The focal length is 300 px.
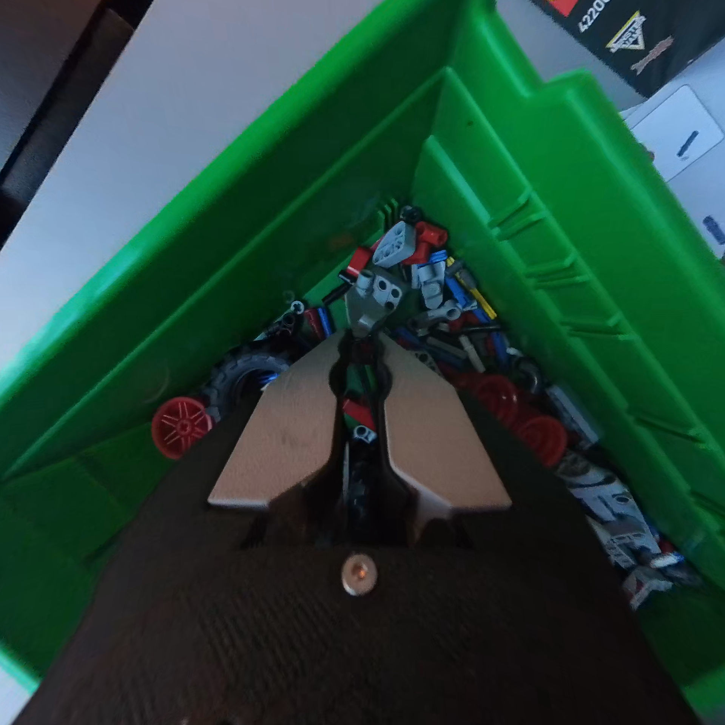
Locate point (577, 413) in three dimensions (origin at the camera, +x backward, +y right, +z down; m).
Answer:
(-0.160, 0.113, 0.027)

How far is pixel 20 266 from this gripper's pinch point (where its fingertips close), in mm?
198

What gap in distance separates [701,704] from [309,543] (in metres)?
0.200

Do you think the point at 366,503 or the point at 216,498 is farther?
the point at 366,503

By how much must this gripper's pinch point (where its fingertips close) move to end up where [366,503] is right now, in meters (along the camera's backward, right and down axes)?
(0.001, 0.002, 0.085)

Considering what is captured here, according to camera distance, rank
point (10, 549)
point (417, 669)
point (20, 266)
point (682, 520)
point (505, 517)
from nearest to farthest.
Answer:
point (417, 669)
point (505, 517)
point (10, 549)
point (682, 520)
point (20, 266)

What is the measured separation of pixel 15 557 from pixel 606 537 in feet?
0.826

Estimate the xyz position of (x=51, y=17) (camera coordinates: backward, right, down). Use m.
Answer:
(-0.152, -0.155, -0.172)

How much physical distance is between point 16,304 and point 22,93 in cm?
11.0

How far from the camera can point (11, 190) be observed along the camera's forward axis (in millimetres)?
167

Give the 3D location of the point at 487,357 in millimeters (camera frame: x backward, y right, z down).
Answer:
(-168, 69, -3)

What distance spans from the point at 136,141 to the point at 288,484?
0.199m

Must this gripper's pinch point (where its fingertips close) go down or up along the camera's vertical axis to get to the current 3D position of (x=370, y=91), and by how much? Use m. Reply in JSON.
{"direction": "up", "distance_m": 0.049}

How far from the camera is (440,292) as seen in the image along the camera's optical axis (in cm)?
15.6

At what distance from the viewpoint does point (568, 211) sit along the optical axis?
8.4 cm

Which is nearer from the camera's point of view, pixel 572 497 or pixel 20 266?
pixel 572 497

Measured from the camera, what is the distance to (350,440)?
166 millimetres

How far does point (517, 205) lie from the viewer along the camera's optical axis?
9.5cm

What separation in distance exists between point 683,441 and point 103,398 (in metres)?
0.208

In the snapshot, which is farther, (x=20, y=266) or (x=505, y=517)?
(x=20, y=266)

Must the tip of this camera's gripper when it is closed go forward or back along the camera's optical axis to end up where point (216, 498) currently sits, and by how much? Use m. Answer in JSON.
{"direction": "back", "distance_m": 0.087}

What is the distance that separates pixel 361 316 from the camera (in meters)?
0.150

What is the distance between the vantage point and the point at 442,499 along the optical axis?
0.065 m

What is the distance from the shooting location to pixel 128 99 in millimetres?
157

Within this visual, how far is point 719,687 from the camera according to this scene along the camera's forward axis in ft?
0.468

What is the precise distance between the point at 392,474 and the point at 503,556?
0.026 metres

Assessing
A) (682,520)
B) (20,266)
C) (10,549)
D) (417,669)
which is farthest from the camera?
(20,266)
